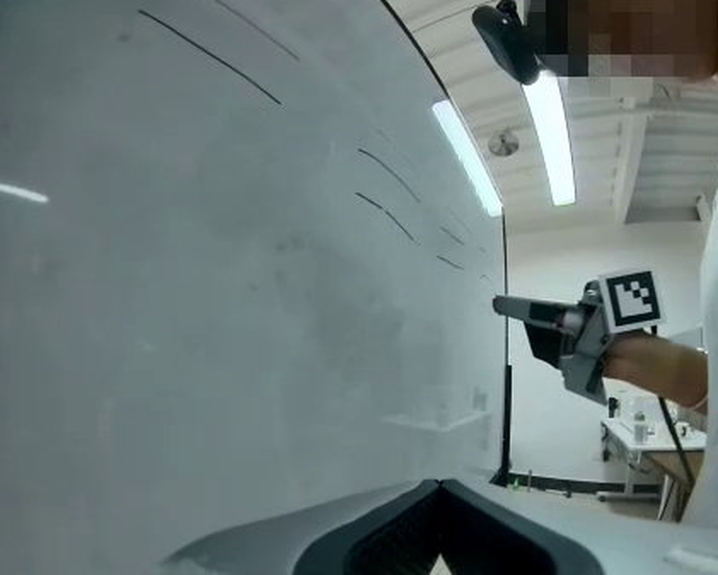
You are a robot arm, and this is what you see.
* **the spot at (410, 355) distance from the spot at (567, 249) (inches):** 113.6
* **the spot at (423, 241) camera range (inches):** 13.7
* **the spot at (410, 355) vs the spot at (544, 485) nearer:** spot at (410, 355)
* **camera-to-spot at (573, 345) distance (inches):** 8.7
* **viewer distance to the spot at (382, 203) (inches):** 11.4
